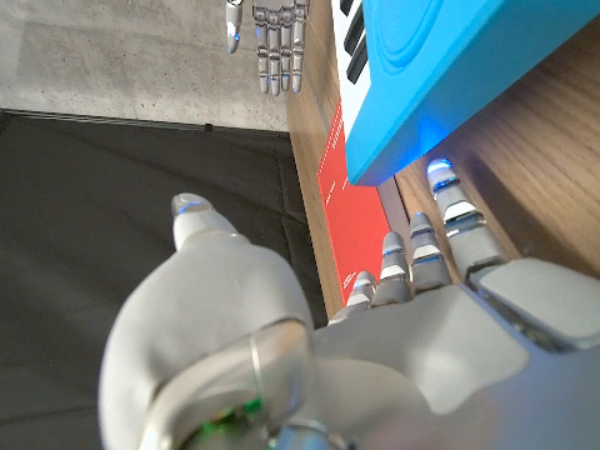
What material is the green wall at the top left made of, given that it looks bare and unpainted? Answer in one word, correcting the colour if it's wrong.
Grey
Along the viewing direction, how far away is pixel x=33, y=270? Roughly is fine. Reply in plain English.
Pixel x=33, y=270 sits about 25 inches away.
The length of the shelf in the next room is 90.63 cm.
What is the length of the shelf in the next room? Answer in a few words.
90.63 cm
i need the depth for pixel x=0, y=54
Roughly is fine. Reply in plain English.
34 inches, roughly.
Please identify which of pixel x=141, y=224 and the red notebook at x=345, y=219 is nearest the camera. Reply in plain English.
the red notebook at x=345, y=219
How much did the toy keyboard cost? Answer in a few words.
Can't tell from the photo
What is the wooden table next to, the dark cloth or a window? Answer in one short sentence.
The wooden table is next to the dark cloth.
